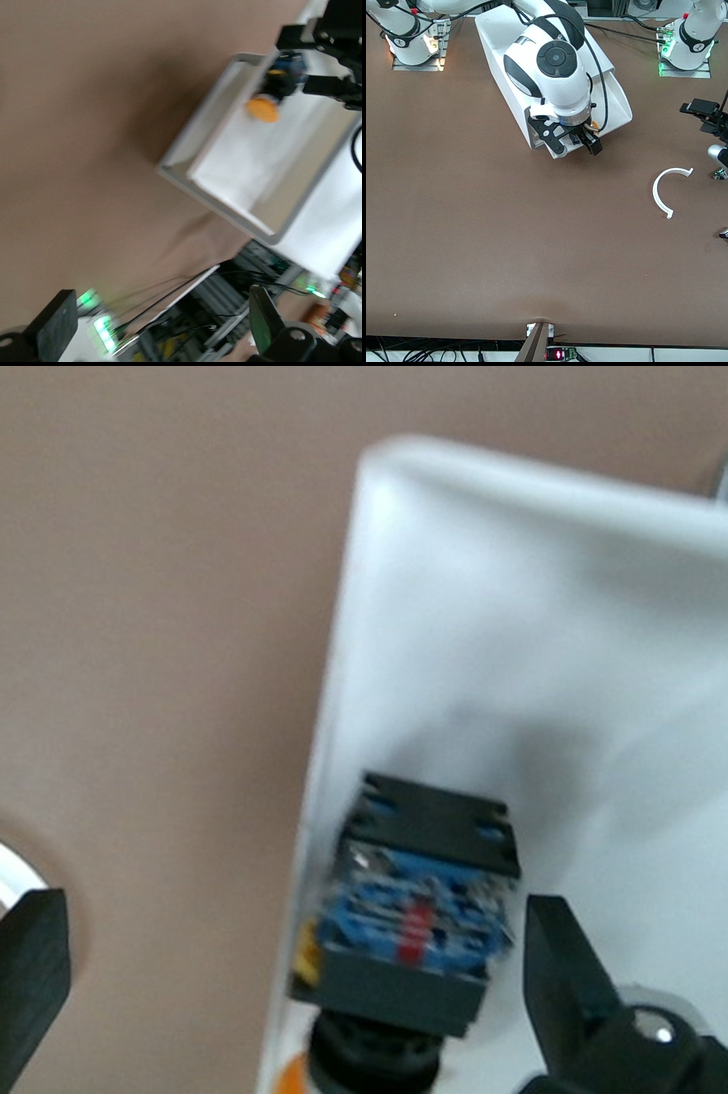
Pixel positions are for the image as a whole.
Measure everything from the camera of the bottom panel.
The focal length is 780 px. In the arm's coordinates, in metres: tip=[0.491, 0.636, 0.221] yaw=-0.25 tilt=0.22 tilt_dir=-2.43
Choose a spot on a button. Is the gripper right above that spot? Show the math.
Button: pixel (409, 918)
Going straight down, the gripper lands at: (323, 841)
Offset right in the picture ≈ 0.023 m
Offset up in the picture ≈ 0.001 m
Picture right, in the arm's axes = (cos(yaw), sin(yaw)) = (cos(-0.25), sin(-0.25)) = (0.969, -0.247)
Picture up, in the arm's axes = (-sin(yaw), cos(yaw)) = (0.247, 0.969)
Move = offset right × picture right + offset up × picture up = 0.023 × (0.969, -0.247) + 0.001 × (0.247, 0.969) = (0.023, -0.005) m
Goal = tip + move = (0.491, 0.636) + (0.023, -0.005) = (0.514, 0.631) m
Length of the move = √(0.023² + (-0.005)²) = 0.024 m
Lined up (within 0.02 m)? 0.024 ≥ 0.02, so no
